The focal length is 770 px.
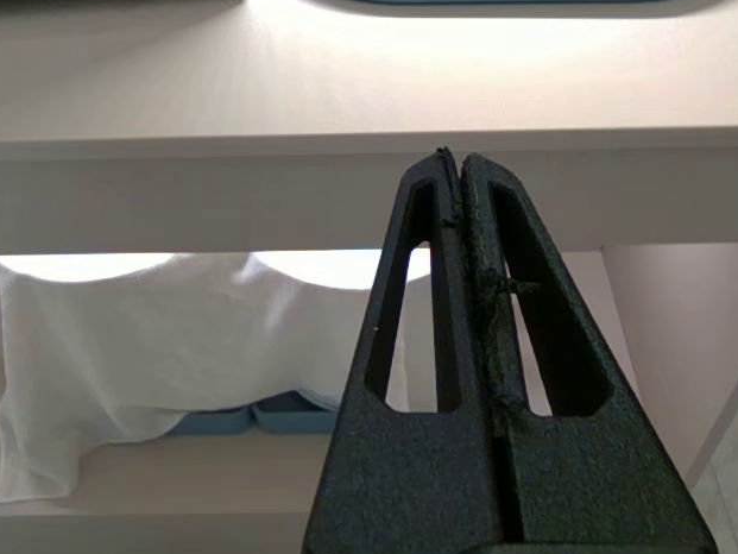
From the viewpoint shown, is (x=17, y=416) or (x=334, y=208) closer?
(x=334, y=208)

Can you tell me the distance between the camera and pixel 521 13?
481 millimetres

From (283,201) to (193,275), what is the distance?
27.1 cm

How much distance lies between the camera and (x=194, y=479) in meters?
0.818

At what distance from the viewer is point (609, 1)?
1.596 feet

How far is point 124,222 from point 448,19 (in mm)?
236

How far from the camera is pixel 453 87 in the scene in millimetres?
433

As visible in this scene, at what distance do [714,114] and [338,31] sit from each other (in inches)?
8.95

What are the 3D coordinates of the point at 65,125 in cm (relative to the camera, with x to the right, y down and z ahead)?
(-16.5, -8.3, 42.1)

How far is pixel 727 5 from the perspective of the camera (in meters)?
0.480

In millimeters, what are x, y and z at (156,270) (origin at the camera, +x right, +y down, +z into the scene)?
(-188, -7, 692)

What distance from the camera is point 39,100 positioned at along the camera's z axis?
17.15 inches

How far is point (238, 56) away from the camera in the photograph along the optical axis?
18.08 inches

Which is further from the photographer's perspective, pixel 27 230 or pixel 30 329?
pixel 30 329

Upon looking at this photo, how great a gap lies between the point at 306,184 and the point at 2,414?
555 mm

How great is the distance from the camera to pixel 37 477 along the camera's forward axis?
0.815m

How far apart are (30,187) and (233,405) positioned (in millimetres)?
400

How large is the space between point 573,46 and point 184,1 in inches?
9.99

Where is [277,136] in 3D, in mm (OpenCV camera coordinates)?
(-49, -76, 412)

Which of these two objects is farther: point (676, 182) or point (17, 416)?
point (17, 416)

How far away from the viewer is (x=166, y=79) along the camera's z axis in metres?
0.446
